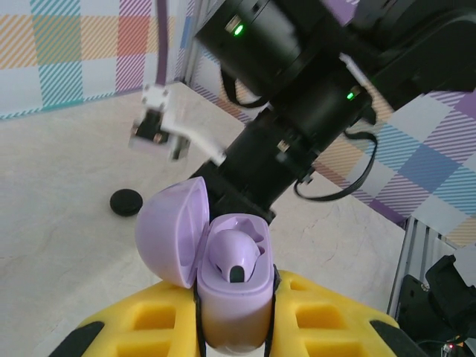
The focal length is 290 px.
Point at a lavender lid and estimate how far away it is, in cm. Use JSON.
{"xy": [175, 230], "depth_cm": 6.8}
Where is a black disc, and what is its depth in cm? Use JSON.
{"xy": [126, 201], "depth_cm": 45.0}
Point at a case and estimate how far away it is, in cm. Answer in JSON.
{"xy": [230, 297], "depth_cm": 6.7}
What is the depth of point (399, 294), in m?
0.509
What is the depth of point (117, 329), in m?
0.058
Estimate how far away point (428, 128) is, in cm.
62.3
